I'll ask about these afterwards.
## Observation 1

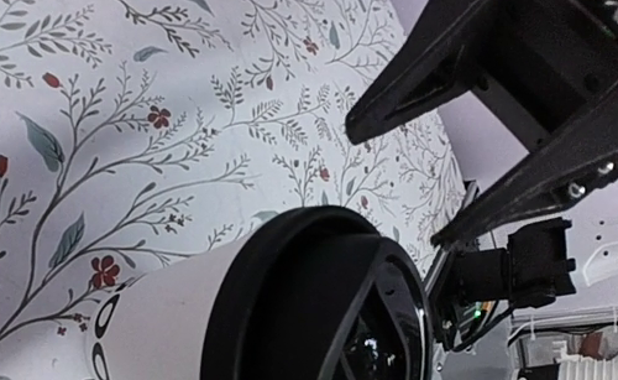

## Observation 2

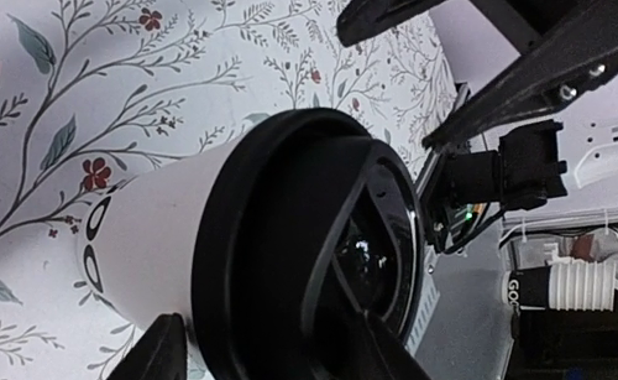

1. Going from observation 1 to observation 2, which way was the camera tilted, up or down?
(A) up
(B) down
B
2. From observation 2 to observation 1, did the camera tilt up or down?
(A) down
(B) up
B
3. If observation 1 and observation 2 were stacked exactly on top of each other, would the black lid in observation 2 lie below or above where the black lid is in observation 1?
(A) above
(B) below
A
